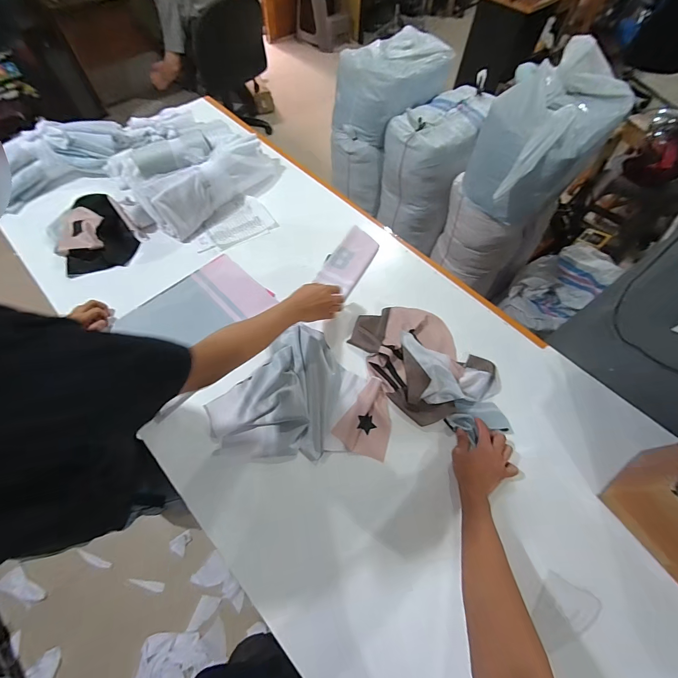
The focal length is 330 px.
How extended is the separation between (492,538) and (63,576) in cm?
150.8

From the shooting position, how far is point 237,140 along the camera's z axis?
959 millimetres

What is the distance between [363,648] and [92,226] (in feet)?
3.46

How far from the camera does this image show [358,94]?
4.327 feet

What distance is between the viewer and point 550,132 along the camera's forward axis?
3.220 ft

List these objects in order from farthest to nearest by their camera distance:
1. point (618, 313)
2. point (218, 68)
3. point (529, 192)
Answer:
point (218, 68) > point (529, 192) > point (618, 313)

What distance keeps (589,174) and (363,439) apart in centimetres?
163.0

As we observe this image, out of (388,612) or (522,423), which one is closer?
(388,612)

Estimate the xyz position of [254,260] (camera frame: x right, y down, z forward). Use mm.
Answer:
(-224, -208, 875)

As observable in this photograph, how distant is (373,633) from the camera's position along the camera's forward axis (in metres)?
0.54

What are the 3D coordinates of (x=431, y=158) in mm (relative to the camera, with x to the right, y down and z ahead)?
(360, -705, 1286)

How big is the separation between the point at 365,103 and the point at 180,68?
1280 mm

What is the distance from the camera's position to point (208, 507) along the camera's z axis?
1.960 ft

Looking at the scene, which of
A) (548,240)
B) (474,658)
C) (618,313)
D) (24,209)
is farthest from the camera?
(548,240)

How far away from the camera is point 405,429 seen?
0.68 m

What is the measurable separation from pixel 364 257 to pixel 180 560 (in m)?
1.29

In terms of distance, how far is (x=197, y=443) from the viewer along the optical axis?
0.65 m

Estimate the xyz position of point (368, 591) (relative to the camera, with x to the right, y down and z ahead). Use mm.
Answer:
(51, 433, 565)

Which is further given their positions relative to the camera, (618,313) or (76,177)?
(76,177)

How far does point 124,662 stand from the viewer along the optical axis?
3.558ft

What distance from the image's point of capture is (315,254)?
35.27 inches

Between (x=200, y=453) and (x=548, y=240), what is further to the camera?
(x=548, y=240)

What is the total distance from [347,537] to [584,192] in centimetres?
190.0
